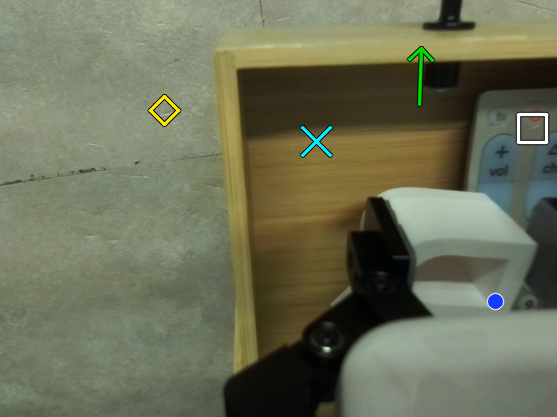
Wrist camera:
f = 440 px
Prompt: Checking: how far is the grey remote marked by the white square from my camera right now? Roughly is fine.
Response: 182 mm

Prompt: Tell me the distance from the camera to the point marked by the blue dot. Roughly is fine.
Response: 161 mm

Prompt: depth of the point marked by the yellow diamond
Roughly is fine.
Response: 274 mm

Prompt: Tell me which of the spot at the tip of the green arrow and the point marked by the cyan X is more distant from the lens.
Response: the point marked by the cyan X

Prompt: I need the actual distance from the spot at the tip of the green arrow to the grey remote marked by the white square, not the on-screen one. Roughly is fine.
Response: 88 mm

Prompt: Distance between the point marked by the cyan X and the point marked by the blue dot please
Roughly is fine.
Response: 97 mm

